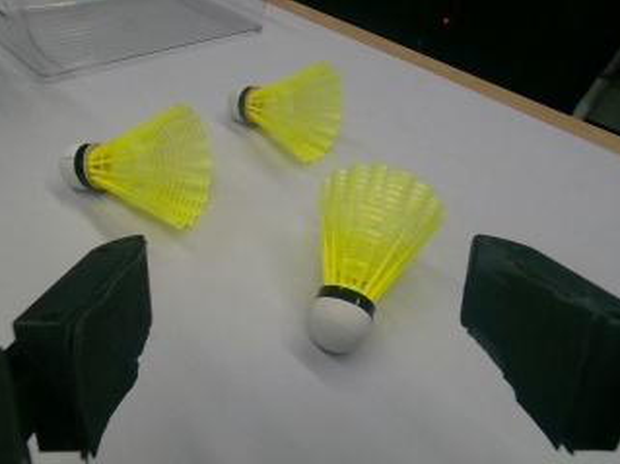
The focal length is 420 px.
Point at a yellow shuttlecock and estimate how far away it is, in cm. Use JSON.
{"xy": [292, 107], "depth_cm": 29.4}
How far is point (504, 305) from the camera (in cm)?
8.1
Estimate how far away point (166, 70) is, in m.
0.375
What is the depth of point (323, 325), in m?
0.177
